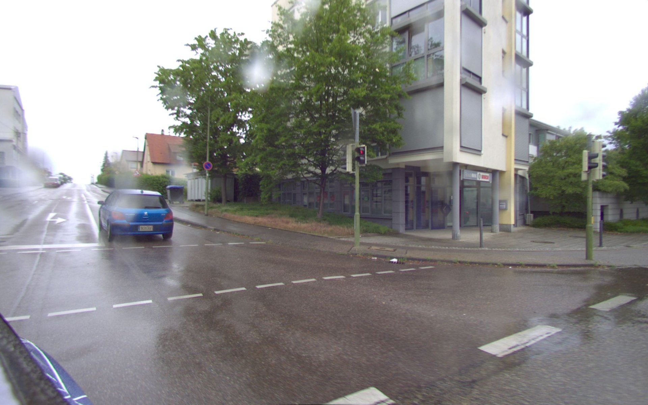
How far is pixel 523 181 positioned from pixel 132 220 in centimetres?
2093

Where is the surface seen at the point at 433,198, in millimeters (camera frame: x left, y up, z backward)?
(-5697, 137, -16812)

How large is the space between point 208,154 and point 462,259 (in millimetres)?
13033

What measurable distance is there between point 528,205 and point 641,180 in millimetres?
5649

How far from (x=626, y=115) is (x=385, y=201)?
19560 millimetres

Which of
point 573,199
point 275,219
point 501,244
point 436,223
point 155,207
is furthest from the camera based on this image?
point 573,199

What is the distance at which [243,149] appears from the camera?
17.0 metres

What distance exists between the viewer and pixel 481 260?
8.81 meters

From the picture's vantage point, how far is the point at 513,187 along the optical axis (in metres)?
16.2

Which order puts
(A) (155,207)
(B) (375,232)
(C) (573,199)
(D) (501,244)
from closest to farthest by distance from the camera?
(A) (155,207)
(D) (501,244)
(B) (375,232)
(C) (573,199)

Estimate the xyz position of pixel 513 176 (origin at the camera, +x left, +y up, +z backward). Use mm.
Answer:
(-9376, 1162, -16219)

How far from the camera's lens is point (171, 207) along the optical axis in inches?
372

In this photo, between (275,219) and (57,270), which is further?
(275,219)

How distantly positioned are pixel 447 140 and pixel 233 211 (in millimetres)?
10302

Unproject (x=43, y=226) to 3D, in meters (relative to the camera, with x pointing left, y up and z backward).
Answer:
(10.00, -0.88, -12.20)

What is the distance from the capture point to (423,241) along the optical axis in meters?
12.1

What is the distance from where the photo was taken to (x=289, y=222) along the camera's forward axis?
13904 millimetres

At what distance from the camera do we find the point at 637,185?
1897 centimetres

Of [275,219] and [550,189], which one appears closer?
[275,219]

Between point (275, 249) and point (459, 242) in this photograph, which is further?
point (459, 242)

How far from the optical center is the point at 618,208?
19874 mm

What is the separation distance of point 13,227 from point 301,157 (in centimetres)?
1032

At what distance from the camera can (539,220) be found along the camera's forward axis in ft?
61.5
